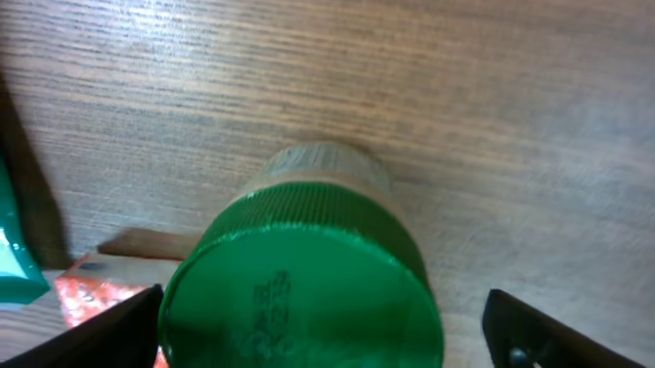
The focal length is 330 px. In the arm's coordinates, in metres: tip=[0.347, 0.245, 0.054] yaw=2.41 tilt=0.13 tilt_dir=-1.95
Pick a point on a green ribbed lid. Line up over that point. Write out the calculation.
Green ribbed lid: pixel (307, 276)
Where the gripper would land: (323, 305)
Error right in the image: about -0.003 m
Error up in the image: about 0.019 m
Image right, in the arm's axes = (cos(yaw), sin(yaw)) = (cos(2.41), sin(2.41)) = (-0.744, 0.668)
Image up, in the arm's axes = (-sin(yaw), cos(yaw)) = (-0.668, -0.744)
Move = error right * image right + error up * image up = -0.003 * (-0.744, 0.668) + 0.019 * (-0.668, -0.744) = (-0.010, -0.016) m
New position = tip + move = (0.347, 0.245) + (-0.010, -0.016) = (0.337, 0.229) m
Distance to move = sqrt((-0.010)^2 + (-0.016)^2) = 0.019 m
Lined up before moving (within 0.02 m)? 0.019 < 0.02, so yes
